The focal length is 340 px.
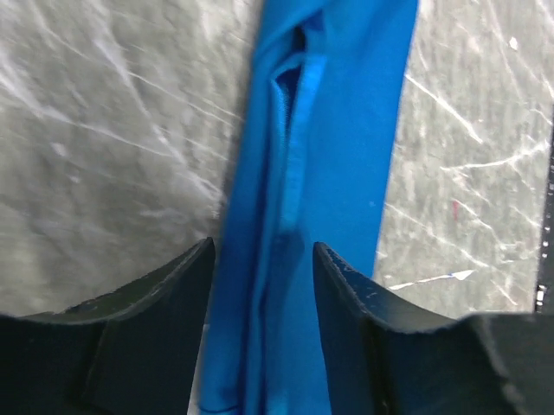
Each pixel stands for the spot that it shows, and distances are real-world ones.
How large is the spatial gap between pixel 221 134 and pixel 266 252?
2.21 inches

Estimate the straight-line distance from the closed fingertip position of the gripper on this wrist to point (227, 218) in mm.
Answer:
21

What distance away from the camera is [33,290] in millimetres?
123

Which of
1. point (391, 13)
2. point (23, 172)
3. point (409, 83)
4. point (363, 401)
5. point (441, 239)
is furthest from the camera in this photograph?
point (441, 239)

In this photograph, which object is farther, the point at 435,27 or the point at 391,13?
the point at 435,27

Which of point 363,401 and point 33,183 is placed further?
point 33,183

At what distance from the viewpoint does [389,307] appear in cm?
7.9

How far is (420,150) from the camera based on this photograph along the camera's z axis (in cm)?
21.5

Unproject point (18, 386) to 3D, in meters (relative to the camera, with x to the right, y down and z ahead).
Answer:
(-0.032, 0.022, 0.042)

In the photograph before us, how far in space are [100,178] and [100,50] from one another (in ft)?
0.16

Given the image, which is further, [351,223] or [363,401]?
[351,223]

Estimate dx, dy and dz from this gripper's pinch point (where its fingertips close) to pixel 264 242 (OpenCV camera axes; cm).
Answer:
(0.1, -0.3, -0.2)

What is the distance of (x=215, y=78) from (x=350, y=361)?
4.94 inches

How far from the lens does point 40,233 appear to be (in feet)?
0.40

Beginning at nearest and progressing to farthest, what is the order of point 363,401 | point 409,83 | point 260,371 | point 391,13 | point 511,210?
1. point 363,401
2. point 260,371
3. point 391,13
4. point 409,83
5. point 511,210

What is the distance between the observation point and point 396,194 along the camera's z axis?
20.8 cm

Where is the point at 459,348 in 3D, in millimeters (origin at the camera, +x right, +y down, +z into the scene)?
(20, 15, 36)

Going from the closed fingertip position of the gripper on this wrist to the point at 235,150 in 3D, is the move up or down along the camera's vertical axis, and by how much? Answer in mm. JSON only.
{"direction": "up", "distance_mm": 45}

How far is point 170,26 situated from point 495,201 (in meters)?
0.26

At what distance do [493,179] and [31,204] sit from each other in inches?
11.45

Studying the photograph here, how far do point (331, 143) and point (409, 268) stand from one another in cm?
10.8

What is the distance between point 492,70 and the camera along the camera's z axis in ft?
0.80

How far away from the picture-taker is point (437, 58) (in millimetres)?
214

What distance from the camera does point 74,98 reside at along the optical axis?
0.406ft

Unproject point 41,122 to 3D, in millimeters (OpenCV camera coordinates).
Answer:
(-84, -31, 120)

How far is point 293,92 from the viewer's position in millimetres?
146

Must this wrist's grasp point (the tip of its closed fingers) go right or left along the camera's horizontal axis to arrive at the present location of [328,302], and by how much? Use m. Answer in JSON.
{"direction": "right", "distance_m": 0.022}
